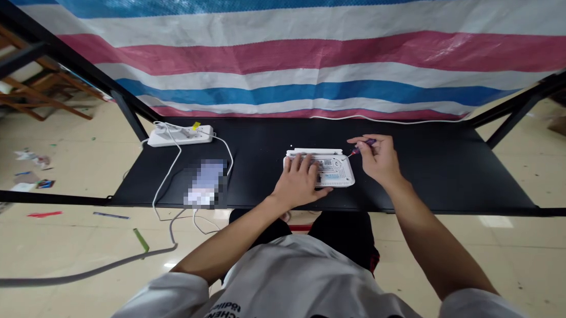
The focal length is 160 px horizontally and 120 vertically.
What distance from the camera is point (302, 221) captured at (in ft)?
3.48

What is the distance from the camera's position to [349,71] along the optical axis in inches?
14.46

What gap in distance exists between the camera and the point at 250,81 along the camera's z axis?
0.38 meters

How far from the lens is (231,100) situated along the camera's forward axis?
48.1cm

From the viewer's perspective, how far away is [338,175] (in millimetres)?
430

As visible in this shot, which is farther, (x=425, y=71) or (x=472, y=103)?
(x=472, y=103)

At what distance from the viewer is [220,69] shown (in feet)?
1.15

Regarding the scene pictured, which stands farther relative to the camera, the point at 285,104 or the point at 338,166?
the point at 285,104

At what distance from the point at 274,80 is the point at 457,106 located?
0.55 meters

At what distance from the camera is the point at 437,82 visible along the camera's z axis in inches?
14.06

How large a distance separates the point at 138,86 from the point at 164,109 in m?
0.12

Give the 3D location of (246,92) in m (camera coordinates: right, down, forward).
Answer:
(-0.100, -0.241, 0.432)

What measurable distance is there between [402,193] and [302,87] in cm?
40.4

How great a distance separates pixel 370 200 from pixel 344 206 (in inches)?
2.93

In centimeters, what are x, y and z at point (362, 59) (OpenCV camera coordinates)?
(17.1, -28.5, 33.2)

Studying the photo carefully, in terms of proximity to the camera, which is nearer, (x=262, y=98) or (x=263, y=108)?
(x=262, y=98)

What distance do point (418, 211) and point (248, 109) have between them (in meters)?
0.55

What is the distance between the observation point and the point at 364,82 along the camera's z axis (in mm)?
410

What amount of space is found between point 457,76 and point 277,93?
0.41 m

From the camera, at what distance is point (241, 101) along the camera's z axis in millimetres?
478

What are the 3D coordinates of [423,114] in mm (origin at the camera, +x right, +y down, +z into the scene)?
(473, -199, 525)
